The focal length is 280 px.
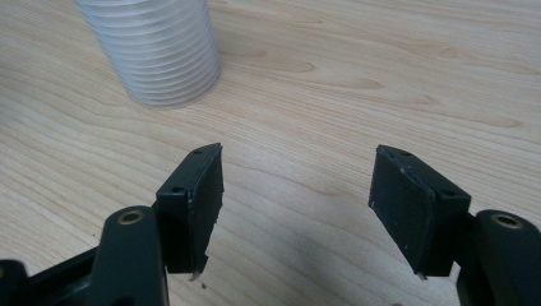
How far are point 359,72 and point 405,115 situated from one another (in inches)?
1.93

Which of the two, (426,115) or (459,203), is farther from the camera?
(426,115)

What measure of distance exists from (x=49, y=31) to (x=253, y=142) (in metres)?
0.235

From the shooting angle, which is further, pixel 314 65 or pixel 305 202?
pixel 314 65

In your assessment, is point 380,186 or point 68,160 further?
point 68,160

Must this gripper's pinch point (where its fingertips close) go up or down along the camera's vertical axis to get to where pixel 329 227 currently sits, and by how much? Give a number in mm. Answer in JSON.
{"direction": "down", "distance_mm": 30}

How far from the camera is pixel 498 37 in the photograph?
0.221 metres

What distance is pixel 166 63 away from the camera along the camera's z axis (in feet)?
0.526

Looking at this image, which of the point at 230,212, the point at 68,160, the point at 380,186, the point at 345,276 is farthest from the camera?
the point at 68,160

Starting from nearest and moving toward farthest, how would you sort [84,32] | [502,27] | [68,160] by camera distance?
1. [68,160]
2. [502,27]
3. [84,32]

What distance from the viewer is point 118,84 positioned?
0.205 meters

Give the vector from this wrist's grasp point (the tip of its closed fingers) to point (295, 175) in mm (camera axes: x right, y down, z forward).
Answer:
(5, 6, 41)

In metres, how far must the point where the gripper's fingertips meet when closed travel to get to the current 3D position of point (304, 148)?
0.054

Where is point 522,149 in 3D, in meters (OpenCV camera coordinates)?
(0.144, -0.001, 0.157)

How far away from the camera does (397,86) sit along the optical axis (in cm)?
19.2

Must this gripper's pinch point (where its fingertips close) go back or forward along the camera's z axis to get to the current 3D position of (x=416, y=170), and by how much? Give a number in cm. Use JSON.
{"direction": "back", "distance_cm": 3.3}

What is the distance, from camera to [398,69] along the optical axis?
0.665 ft

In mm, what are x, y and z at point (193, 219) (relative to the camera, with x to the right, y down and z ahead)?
(-20, 17, 71)

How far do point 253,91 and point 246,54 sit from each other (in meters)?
0.044

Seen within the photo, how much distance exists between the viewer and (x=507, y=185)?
0.145 meters

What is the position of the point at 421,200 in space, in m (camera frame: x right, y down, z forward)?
(0.040, 0.013, 0.072)

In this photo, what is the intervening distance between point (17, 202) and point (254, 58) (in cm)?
17.5

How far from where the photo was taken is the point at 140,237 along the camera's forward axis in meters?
0.060

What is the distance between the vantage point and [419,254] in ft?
0.241

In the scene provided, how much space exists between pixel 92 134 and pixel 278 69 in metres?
0.134

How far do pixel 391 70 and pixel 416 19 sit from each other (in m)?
0.079

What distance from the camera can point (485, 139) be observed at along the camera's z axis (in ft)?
0.534
